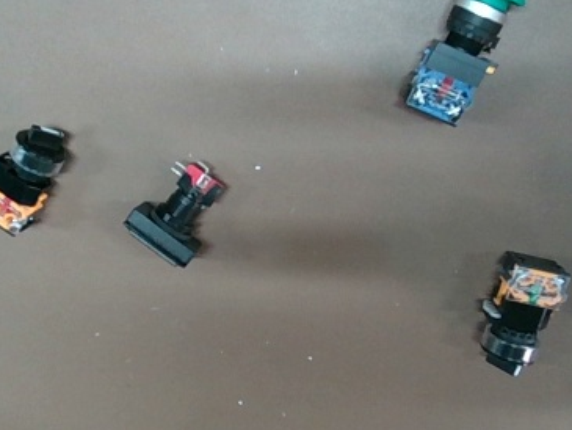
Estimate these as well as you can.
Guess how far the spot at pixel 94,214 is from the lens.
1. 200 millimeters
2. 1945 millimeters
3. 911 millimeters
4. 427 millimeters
4
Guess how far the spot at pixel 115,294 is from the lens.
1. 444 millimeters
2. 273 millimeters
1
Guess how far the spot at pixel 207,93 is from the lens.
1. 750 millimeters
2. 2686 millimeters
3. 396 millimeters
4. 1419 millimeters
3
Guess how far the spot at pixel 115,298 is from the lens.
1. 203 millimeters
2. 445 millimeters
2
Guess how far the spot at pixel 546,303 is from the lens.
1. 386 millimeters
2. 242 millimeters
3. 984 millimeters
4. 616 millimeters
1
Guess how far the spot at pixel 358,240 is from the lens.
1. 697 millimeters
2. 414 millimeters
2
